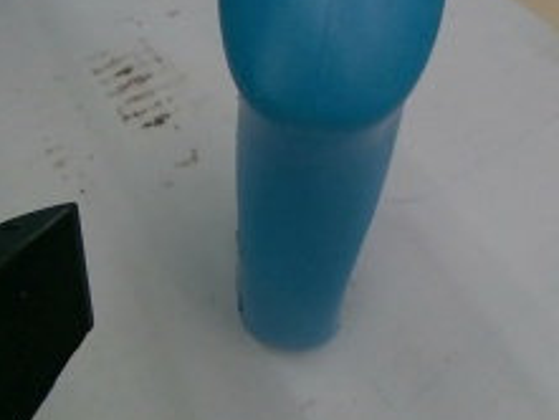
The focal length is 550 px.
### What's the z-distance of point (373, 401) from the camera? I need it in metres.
0.221 metres.

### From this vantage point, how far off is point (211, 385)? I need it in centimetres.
22.3 centimetres.

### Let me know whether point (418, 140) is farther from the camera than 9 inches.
Yes.

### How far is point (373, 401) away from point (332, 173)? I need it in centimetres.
12.7 centimetres.

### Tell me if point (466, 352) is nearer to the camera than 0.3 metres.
Yes.

